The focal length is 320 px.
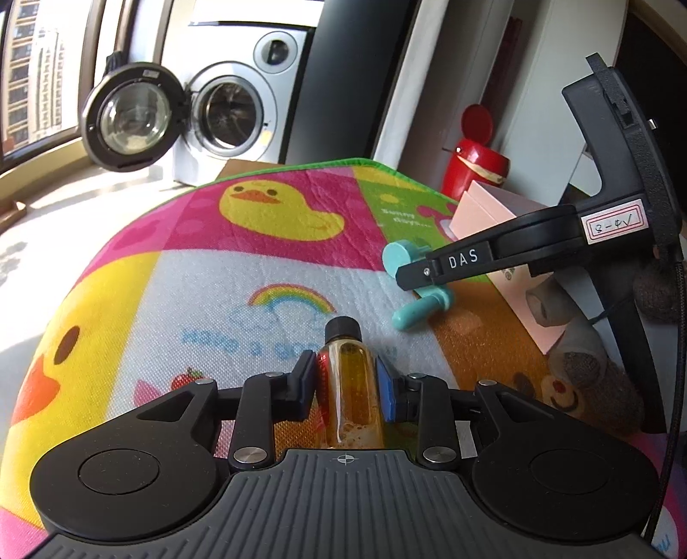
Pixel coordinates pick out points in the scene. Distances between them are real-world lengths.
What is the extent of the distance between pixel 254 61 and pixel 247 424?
1374 mm

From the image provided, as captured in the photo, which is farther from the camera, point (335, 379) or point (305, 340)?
point (305, 340)

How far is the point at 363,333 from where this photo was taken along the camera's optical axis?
200 millimetres

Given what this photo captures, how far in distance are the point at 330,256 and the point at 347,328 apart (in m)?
0.11

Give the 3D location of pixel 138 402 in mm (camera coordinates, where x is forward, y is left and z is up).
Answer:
(121, 97, -56)

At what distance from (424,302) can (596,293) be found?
0.382 feet

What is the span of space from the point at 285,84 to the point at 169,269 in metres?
1.18

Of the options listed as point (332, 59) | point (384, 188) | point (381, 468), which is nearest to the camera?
point (381, 468)

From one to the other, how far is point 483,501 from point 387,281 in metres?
0.21

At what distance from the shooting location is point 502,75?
1.35 meters

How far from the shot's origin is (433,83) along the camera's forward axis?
3.826ft

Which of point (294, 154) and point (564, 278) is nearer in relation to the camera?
point (564, 278)

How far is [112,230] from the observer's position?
3.432ft

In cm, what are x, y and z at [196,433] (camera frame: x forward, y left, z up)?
(6.6, 3.6, -3.6)

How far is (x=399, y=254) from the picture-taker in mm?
242

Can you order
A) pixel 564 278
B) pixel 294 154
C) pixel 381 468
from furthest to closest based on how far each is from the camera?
pixel 294 154 > pixel 564 278 > pixel 381 468

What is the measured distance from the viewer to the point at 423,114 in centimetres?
125.6

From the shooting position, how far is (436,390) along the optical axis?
0.309 feet

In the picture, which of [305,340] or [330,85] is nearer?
[305,340]

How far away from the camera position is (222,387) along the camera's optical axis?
142mm

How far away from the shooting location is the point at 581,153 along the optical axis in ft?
4.20

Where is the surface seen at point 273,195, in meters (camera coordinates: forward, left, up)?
(0.316, 0.073, 0.090)

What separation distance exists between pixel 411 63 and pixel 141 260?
1153 mm
